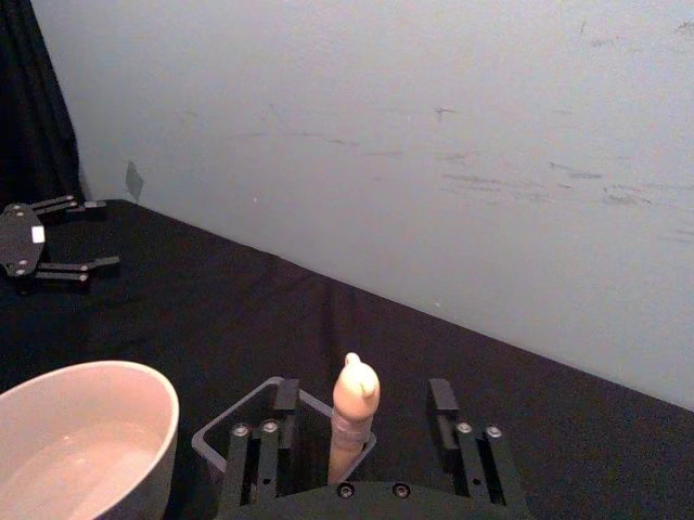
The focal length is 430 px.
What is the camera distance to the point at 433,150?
41.6 cm

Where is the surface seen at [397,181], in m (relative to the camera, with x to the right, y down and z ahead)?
(0.056, -0.084, 0.453)

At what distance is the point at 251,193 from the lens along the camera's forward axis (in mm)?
607

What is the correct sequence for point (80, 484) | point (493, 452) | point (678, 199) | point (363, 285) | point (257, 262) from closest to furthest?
point (493, 452) < point (80, 484) < point (678, 199) < point (363, 285) < point (257, 262)

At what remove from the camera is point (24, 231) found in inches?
13.74

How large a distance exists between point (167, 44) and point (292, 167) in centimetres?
26.8

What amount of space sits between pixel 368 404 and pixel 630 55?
0.310m

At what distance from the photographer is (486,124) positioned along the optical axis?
376 mm

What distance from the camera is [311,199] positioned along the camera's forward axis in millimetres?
538

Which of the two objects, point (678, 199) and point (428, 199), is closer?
point (678, 199)

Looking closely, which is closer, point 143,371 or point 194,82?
point 143,371

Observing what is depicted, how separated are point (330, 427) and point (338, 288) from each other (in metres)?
0.338

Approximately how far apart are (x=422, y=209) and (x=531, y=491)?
0.268 m

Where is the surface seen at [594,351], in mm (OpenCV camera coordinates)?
(231, 84, 391)

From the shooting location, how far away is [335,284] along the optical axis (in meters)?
0.535

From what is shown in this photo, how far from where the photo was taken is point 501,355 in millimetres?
413

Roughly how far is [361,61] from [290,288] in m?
0.269

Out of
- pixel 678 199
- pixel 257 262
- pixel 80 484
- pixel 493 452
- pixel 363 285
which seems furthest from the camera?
pixel 257 262

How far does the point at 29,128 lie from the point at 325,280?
703 millimetres

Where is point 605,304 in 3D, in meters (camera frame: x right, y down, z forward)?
(0.228, 0.039, 0.370)

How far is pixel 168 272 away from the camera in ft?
1.870

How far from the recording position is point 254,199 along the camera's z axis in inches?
23.88

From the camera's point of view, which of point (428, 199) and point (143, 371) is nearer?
point (143, 371)
